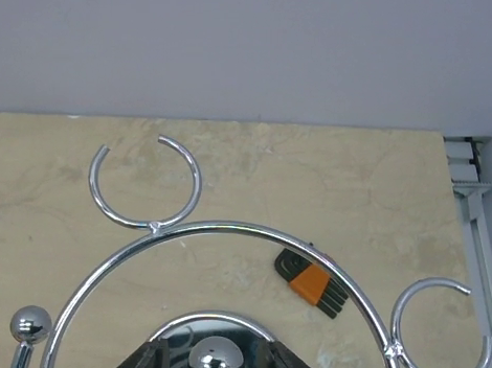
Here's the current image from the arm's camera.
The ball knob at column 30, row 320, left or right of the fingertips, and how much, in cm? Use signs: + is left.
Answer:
+6.4
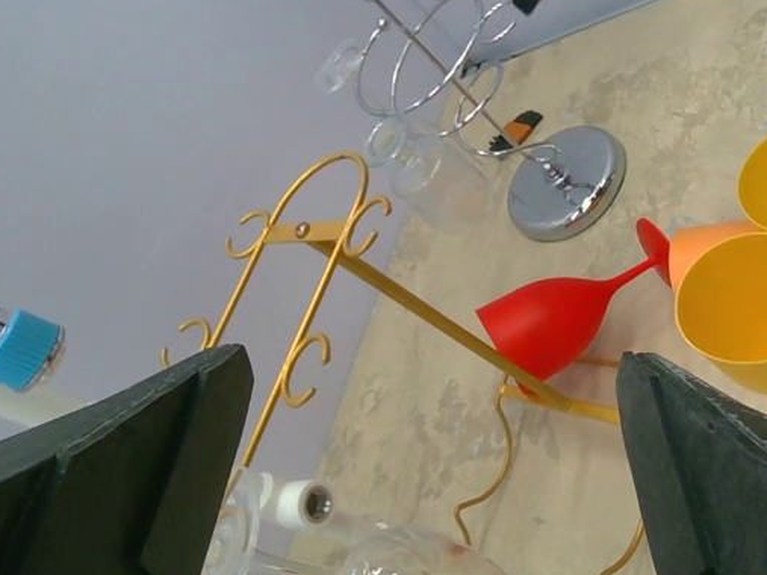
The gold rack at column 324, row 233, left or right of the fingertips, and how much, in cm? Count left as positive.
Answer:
+6.6
